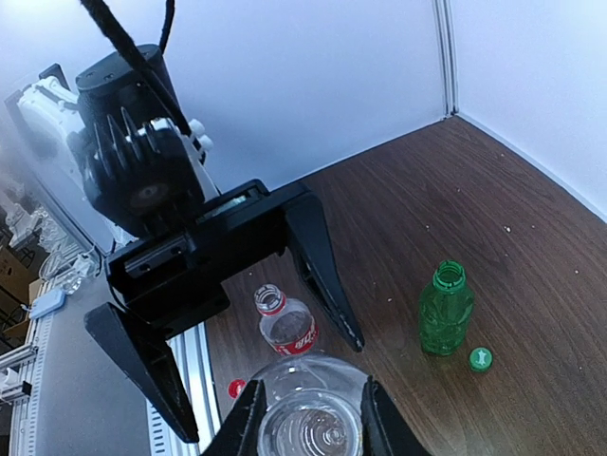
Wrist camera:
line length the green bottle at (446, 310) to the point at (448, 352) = 11 centimetres.
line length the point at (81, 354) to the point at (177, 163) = 66 centimetres.
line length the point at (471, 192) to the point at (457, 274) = 33 centimetres.
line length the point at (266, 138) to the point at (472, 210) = 45 centimetres.
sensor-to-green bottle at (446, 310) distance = 29 centimetres.
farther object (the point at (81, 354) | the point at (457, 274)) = The point at (81, 354).
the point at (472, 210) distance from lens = 52 centimetres.
